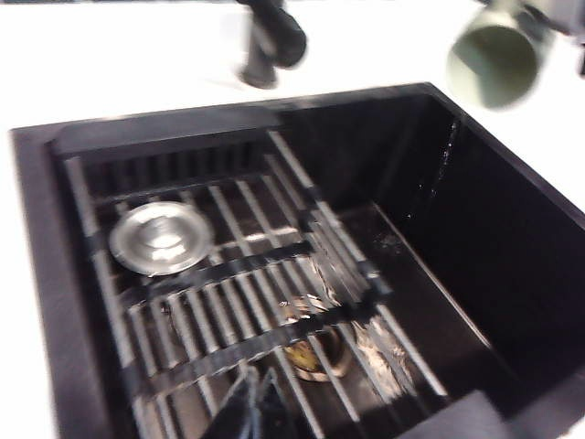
(1) I'm trying to tell which is farther from the camera, point <448, 269> or the sink grate seen at <228, 302>.
Solution: Point <448, 269>
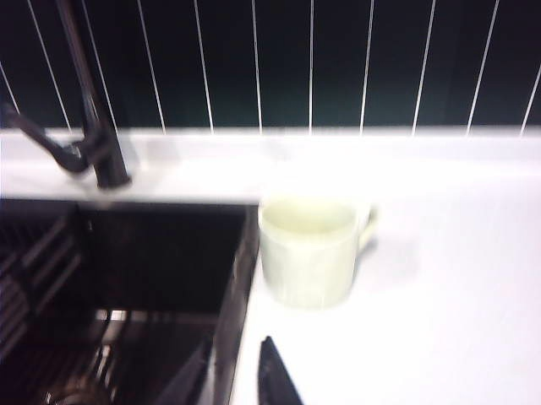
(2) I'm trying to tell which is farther from the camera, the mug seen at <309, 251> or point <333, 164>.
Solution: Point <333, 164>
